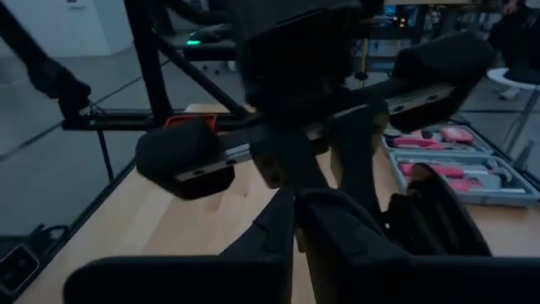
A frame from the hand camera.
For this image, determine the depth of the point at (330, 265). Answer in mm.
70
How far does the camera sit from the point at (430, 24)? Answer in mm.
2649
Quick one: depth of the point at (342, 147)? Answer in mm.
136
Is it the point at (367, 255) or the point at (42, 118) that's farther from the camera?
point at (42, 118)
